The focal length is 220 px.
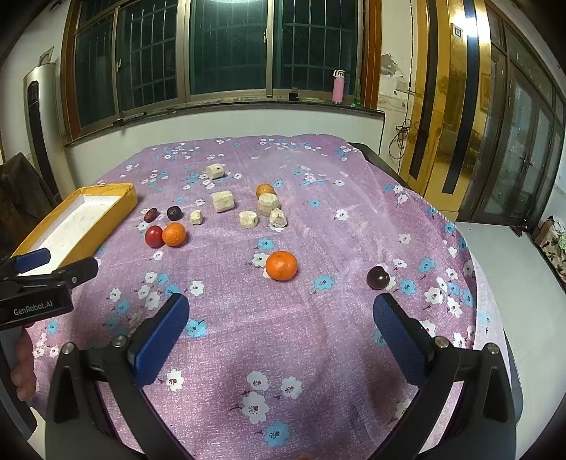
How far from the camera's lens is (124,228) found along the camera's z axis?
0.308m

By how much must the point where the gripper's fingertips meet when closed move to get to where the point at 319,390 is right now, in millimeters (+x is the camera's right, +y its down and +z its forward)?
(30, 88, 9)

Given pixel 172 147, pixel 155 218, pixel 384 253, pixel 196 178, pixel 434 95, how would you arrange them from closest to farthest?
1. pixel 384 253
2. pixel 155 218
3. pixel 196 178
4. pixel 172 147
5. pixel 434 95

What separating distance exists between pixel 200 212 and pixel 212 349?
208 millimetres

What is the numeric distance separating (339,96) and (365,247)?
1233 millimetres

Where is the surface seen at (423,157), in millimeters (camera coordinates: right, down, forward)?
(910, -483, 1109)

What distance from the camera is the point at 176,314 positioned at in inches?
3.49

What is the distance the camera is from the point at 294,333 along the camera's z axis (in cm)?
18.4

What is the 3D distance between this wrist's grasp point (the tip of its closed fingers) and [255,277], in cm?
11.6

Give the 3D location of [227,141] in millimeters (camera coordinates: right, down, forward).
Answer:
(-184, -322, 698)

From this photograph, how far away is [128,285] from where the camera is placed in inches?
8.50

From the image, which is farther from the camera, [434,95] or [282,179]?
[434,95]

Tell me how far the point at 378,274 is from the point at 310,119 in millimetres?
1260

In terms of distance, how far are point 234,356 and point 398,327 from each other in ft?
0.463

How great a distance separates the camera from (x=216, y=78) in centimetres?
117.6

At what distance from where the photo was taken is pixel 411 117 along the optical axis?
3.700 feet

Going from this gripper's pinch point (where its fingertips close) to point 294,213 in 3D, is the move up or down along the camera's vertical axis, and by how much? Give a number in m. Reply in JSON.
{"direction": "up", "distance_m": 0.067}

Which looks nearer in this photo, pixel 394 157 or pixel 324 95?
pixel 324 95

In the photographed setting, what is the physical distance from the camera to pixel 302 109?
1.186 meters

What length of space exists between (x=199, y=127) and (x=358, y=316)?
1.446m

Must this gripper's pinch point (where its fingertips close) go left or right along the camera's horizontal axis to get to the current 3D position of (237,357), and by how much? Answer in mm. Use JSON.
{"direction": "left", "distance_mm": 38}

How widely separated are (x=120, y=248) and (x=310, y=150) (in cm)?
54.5

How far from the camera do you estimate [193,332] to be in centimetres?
18.0

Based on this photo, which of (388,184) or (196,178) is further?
(196,178)

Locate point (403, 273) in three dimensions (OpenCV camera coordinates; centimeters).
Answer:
(14.2, 4.7, 22.0)

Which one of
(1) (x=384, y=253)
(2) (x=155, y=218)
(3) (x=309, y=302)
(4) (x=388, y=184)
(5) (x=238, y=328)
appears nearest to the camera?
(5) (x=238, y=328)

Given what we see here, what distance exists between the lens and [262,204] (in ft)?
1.074
